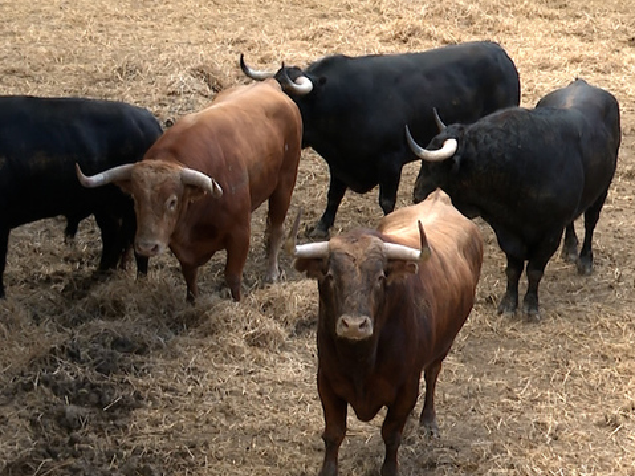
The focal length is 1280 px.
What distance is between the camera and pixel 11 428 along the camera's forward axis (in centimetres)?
627

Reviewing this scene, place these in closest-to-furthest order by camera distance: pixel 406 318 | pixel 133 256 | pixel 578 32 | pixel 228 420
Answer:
pixel 406 318 < pixel 228 420 < pixel 133 256 < pixel 578 32

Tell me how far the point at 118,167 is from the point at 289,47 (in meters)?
6.12

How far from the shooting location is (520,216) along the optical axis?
806 centimetres

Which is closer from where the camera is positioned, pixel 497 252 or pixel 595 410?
pixel 595 410

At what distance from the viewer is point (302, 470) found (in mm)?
6097

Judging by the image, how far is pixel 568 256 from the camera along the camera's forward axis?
9237mm

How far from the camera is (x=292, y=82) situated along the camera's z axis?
9.12m

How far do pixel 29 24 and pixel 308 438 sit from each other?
896 cm

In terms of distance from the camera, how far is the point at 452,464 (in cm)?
629

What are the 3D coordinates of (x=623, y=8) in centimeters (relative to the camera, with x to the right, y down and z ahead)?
(363, -273, 1573)

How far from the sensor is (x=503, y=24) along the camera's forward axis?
14.5 metres

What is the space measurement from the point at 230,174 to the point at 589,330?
2391 mm

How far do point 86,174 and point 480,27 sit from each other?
24.6 feet

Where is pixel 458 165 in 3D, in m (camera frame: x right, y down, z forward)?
(0.86, -0.45, 8.00)

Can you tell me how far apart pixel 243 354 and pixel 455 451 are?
1.43 metres

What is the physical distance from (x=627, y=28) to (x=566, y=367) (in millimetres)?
8099

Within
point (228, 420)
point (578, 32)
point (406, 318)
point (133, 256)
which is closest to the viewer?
point (406, 318)

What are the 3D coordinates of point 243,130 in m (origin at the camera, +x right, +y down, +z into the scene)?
(-0.47, -0.69, 8.19)

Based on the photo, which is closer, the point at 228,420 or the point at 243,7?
the point at 228,420

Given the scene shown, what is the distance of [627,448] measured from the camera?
6.52 metres

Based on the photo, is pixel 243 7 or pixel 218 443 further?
pixel 243 7

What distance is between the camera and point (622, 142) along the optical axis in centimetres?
1167
